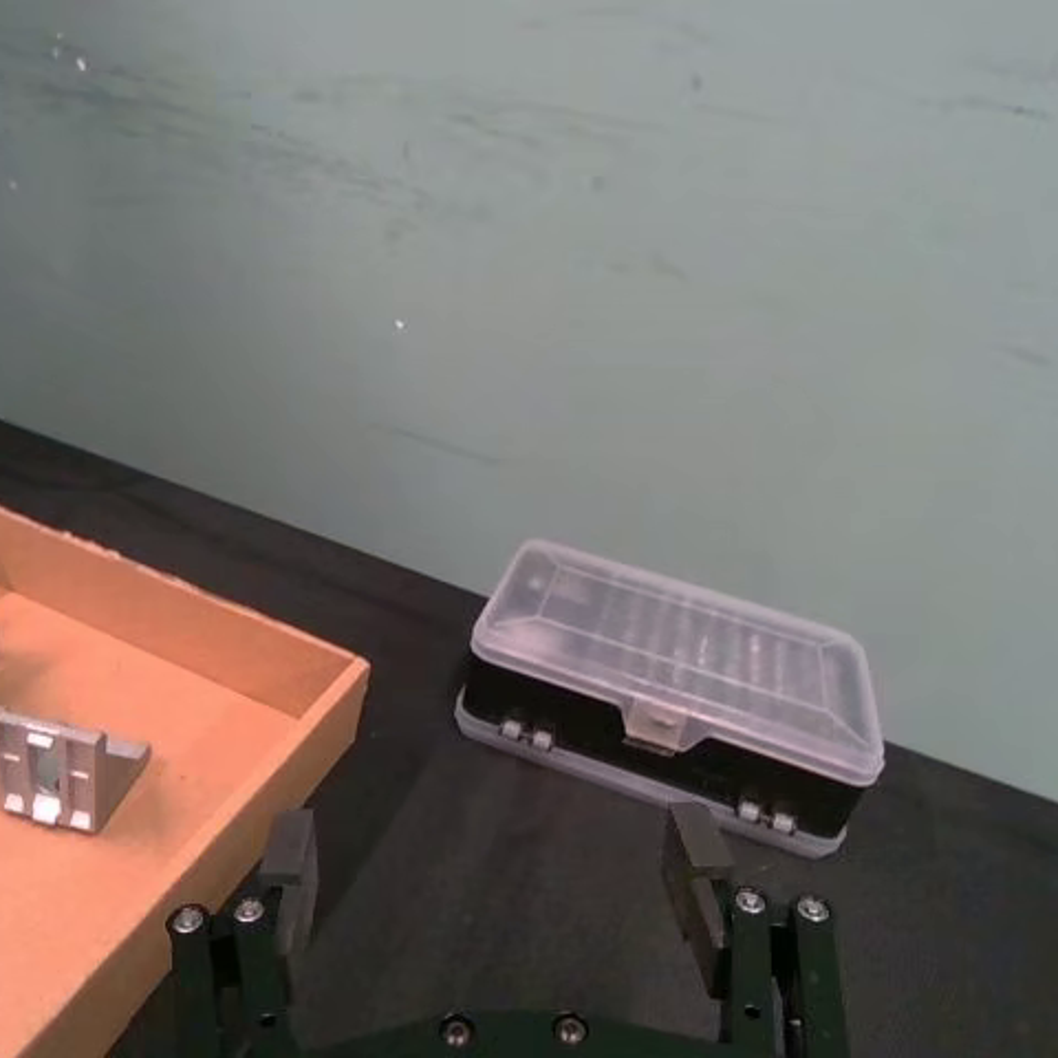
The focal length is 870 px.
Q1. what length is the box at pixel 660,688
A1. Around 15.1 cm.

Q2. What's the range from the camera to the box at pixel 660,688?
A2. Around 32.5 cm.

